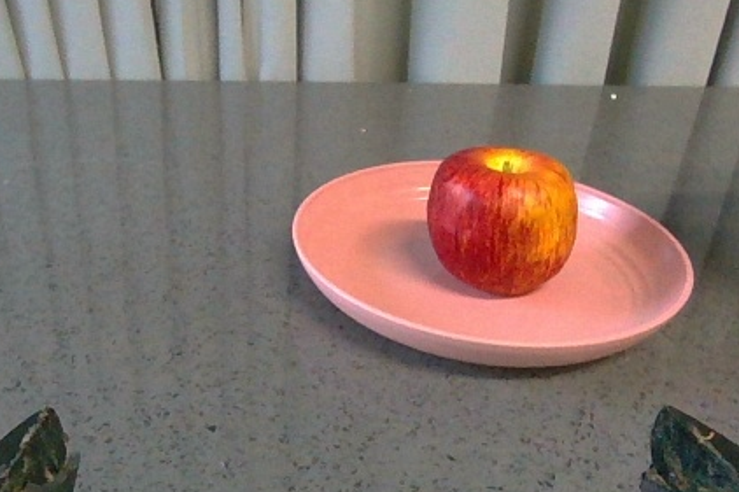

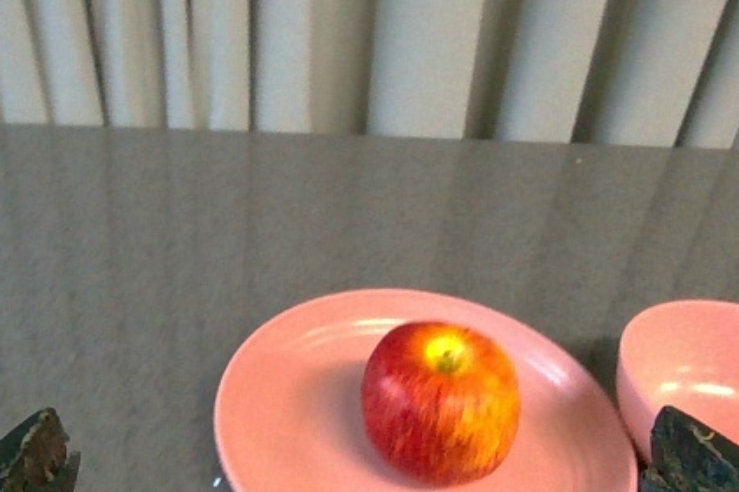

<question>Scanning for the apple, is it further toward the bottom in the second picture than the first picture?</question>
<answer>yes</answer>
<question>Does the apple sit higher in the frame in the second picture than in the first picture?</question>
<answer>no</answer>
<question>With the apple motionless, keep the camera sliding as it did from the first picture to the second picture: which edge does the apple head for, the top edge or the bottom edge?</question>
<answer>the bottom edge</answer>
